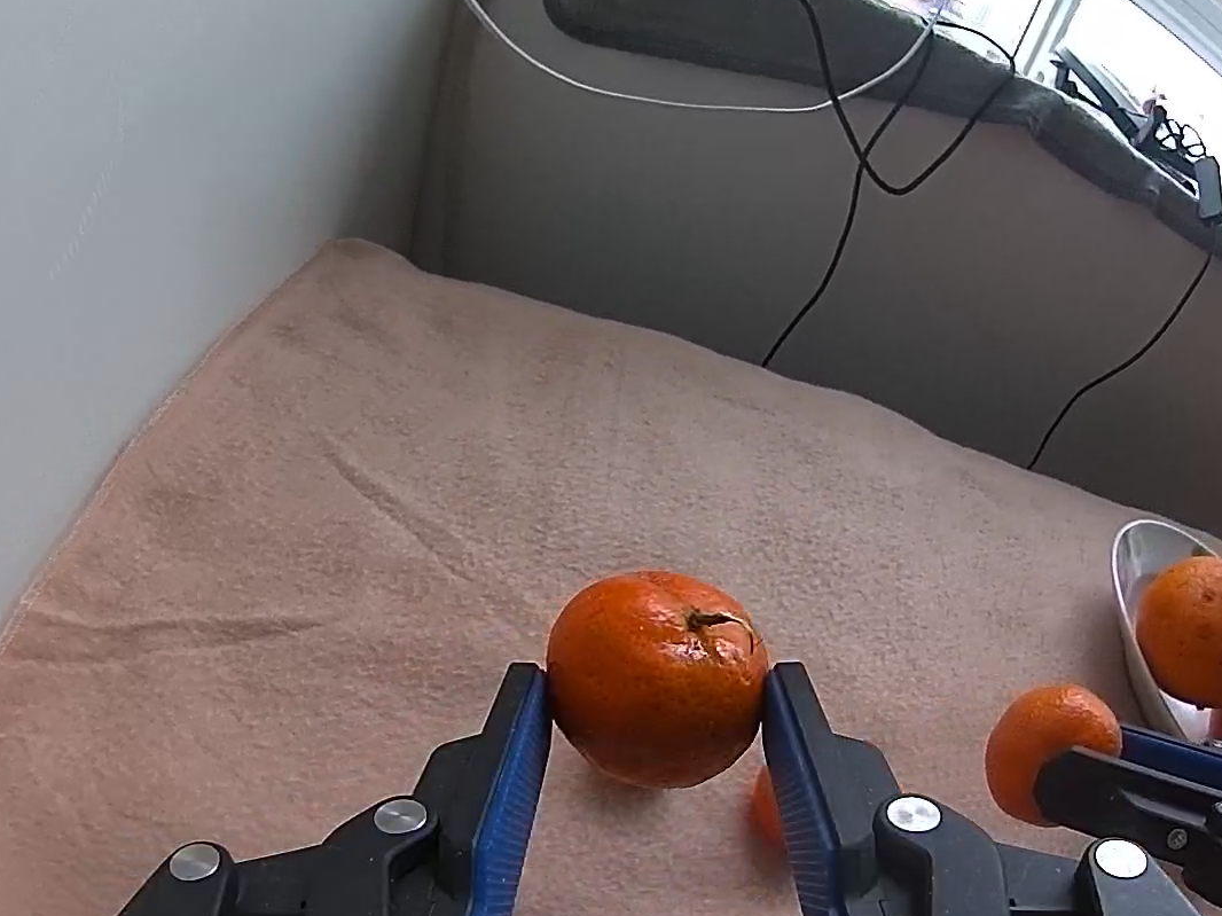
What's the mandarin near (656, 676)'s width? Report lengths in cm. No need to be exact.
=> 4 centimetres
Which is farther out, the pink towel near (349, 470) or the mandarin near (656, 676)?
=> the pink towel
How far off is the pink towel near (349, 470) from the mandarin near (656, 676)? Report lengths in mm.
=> 153 millimetres
